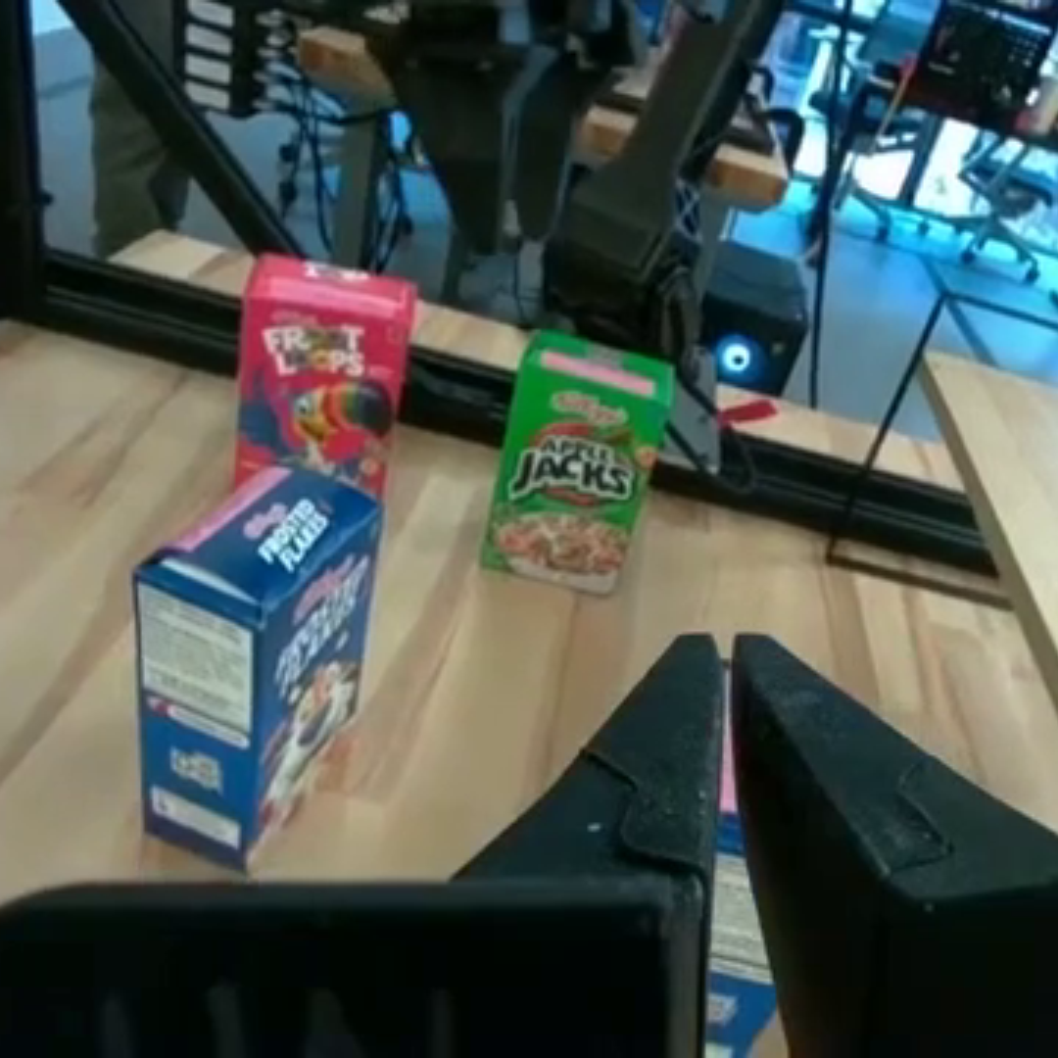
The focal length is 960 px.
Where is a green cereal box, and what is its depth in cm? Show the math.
Location: (589, 409)
Edges: (502, 444), (645, 481)
Size in the image = sqrt((645 - 502)^2 + (481 - 444)^2) = 148 px
True size: about 7.1 cm
Distance = focal length * true size / size in the image = 960 * 7.1 / 148 = 46.1 cm
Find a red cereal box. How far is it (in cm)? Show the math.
Location: (327, 318)
Edges: (239, 367), (400, 385)
Size in the image = sqrt((400 - 239)^2 + (385 - 367)^2) = 162 px
True size: about 7.4 cm
Distance = focal length * true size / size in the image = 960 * 7.4 / 162 = 43.9 cm
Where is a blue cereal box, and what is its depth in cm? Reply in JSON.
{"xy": [257, 586], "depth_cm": 26.7}
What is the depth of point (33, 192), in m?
0.541
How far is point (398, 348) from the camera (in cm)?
45.1
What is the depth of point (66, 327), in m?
0.574
